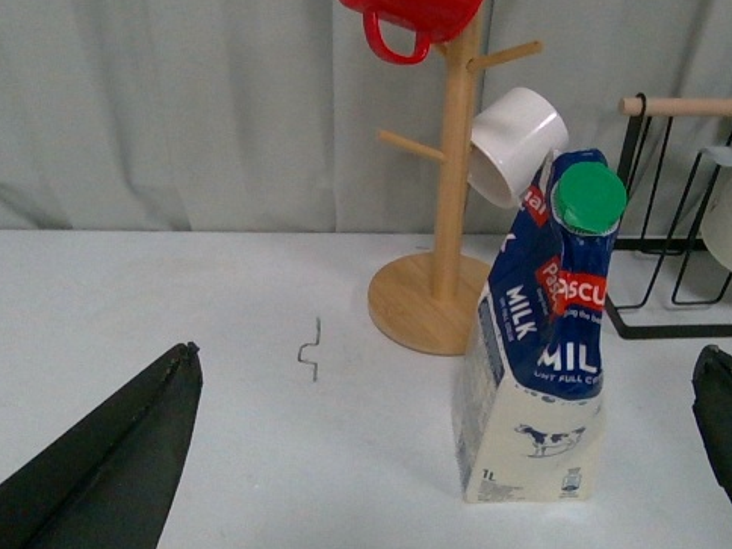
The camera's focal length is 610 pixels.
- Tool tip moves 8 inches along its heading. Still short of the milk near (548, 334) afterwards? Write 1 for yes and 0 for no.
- 0
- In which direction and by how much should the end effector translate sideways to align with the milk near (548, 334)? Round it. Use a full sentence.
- Lining my fingers up with the milk near (548, 334) takes a sideways move of 7 centimetres to the right.
